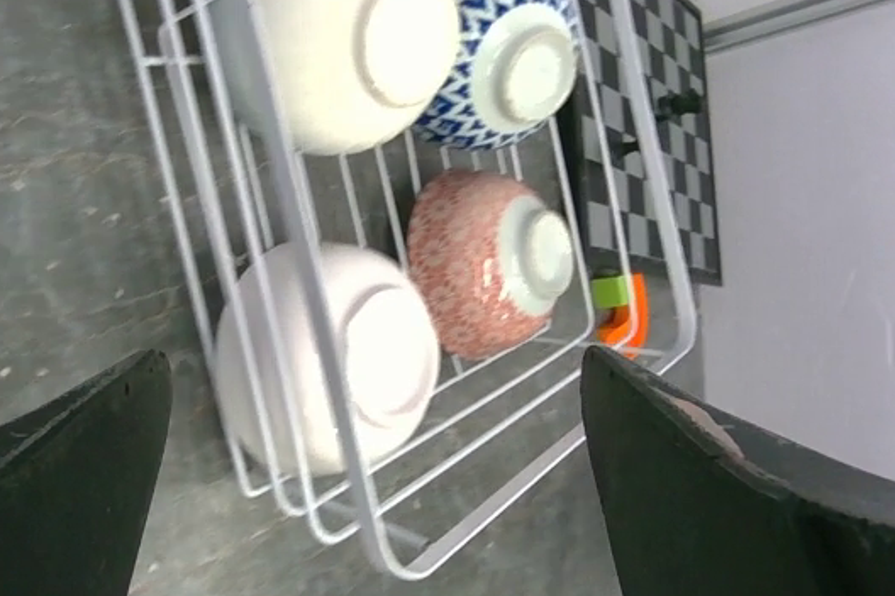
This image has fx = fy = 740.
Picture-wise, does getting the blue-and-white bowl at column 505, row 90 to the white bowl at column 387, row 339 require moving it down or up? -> Down
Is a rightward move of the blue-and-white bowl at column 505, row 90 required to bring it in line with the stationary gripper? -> No
